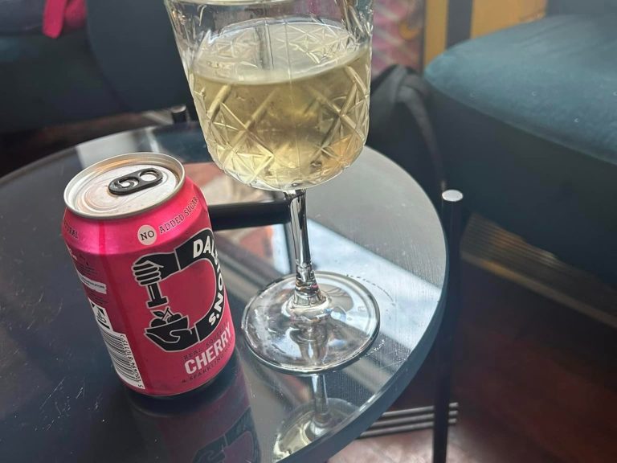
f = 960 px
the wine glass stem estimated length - 7.0 cm
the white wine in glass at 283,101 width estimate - 8.0 cm
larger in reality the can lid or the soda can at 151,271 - The soda can
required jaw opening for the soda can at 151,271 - 6.1 cm
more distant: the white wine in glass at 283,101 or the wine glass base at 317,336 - The wine glass base
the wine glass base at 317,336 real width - 7.2 cm
